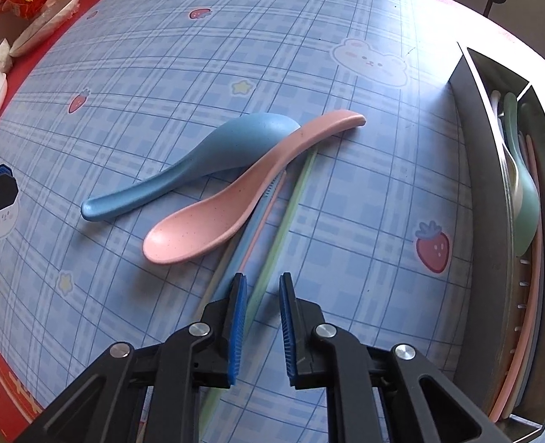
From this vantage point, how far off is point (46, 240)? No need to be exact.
15 cm
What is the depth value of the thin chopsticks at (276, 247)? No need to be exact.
14 cm
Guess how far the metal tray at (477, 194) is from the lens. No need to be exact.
13 cm
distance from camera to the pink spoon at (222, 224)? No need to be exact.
13 cm
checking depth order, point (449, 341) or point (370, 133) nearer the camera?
point (449, 341)
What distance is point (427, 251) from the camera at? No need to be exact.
13 cm
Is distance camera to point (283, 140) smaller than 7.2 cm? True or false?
false
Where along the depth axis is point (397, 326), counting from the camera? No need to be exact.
12 cm
